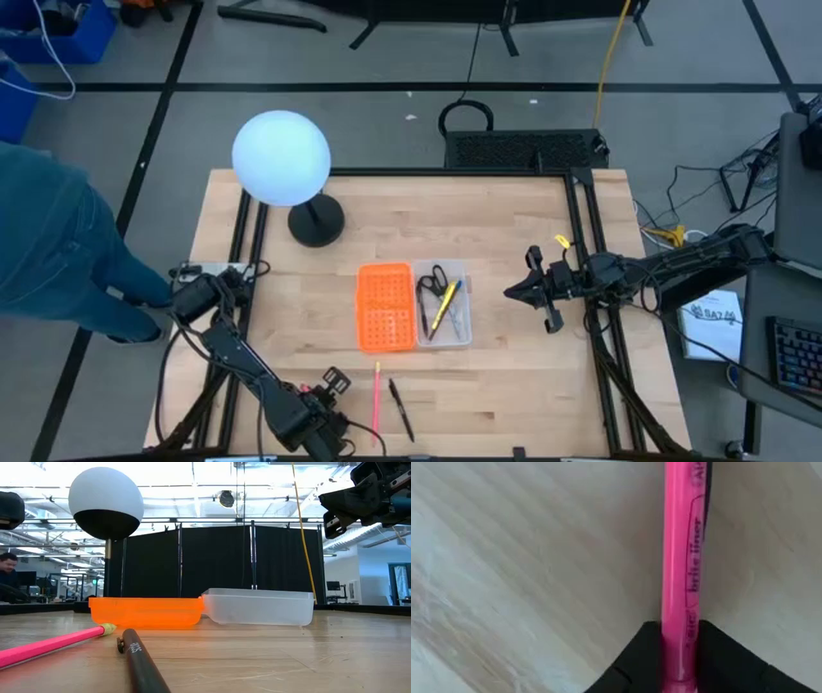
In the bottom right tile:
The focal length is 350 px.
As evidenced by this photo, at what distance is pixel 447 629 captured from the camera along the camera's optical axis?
5.19 inches

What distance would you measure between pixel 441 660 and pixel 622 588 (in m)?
0.079

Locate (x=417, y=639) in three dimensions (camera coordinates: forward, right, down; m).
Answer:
(0.136, -0.075, 0.023)

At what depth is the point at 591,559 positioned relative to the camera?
0.111m

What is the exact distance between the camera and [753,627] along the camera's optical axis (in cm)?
11.3

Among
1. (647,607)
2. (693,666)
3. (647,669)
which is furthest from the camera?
(647,607)

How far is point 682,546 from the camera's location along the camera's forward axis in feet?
0.282

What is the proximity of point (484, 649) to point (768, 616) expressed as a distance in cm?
10.2

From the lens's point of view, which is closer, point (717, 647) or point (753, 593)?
point (717, 647)

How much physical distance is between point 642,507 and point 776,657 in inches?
2.71

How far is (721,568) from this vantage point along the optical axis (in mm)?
106

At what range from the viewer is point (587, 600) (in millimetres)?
118

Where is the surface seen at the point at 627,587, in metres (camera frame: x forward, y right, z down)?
(0.113, 0.004, 0.003)

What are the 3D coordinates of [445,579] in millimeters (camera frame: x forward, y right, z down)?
(123, -58, 0)

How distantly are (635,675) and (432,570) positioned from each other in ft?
0.285

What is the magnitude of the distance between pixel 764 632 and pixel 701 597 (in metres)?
0.025

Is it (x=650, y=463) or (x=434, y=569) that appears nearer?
(x=650, y=463)

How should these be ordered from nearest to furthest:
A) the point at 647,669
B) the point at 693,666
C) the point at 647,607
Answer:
the point at 647,669
the point at 693,666
the point at 647,607

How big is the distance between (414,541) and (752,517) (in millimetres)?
107

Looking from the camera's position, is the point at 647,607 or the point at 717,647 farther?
the point at 647,607

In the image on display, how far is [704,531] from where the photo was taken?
0.309 feet

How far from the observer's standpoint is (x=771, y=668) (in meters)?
0.071

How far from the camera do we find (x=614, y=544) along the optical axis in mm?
108
